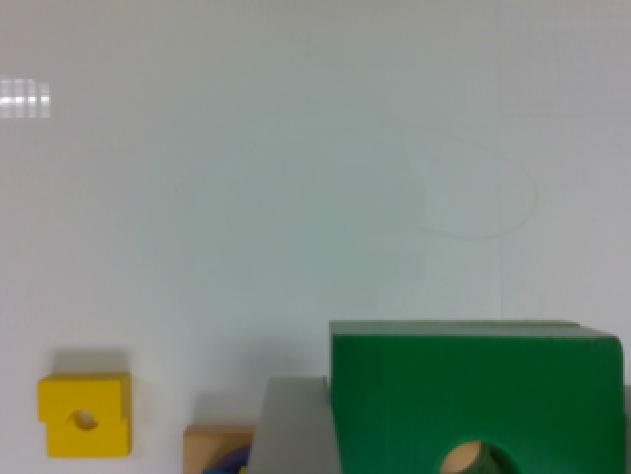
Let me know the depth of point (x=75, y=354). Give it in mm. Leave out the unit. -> 373
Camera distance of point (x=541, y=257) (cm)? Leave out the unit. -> 37.4
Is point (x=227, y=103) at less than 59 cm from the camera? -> yes
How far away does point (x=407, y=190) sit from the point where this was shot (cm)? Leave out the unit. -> 37.2
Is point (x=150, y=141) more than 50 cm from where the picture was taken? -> no
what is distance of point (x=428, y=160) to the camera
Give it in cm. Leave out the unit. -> 37.1
